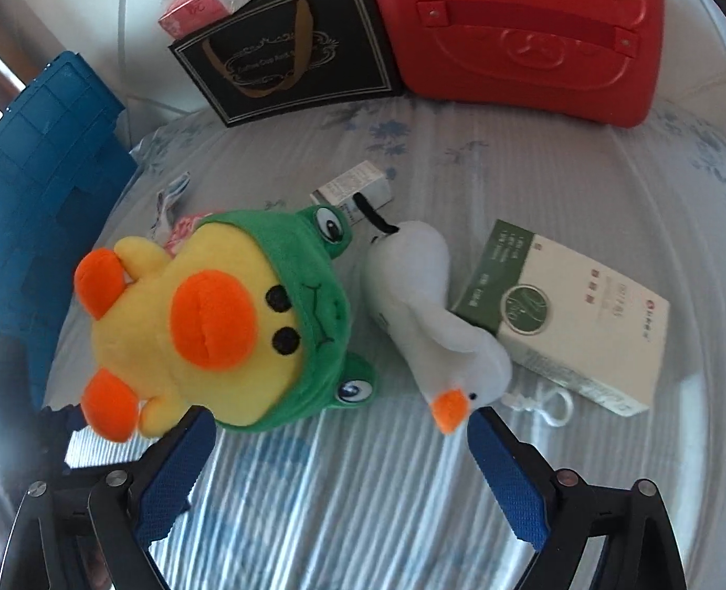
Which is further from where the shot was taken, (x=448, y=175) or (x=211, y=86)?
(x=211, y=86)

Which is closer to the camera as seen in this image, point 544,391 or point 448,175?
point 544,391

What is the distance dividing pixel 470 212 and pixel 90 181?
0.540 metres

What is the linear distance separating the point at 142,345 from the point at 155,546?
0.755ft

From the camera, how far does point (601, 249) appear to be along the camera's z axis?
207 millimetres

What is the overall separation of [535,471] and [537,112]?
373 mm

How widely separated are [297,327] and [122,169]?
55.9 cm

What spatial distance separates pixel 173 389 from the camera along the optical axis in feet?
0.454

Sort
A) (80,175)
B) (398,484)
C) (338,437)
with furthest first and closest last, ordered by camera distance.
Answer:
(80,175), (338,437), (398,484)

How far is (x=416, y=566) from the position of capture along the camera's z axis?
148 mm

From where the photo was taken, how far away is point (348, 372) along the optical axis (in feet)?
0.595

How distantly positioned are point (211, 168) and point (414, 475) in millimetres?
442

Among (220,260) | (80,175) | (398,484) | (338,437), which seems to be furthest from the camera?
(80,175)

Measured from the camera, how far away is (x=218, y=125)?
1.524ft

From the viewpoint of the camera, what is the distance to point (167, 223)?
1.069 feet

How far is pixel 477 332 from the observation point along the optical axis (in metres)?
0.155

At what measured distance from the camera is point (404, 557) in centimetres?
15.3

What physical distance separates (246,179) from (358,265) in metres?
0.206

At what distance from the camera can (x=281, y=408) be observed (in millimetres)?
149

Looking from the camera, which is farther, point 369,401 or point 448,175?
point 448,175

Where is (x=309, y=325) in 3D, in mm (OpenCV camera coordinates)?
(-24, 14, 146)

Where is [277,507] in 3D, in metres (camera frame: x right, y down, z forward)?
(-0.059, 0.149, 0.187)

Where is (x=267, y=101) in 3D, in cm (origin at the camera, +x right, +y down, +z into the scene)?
(-12.8, -27.7, 38.5)
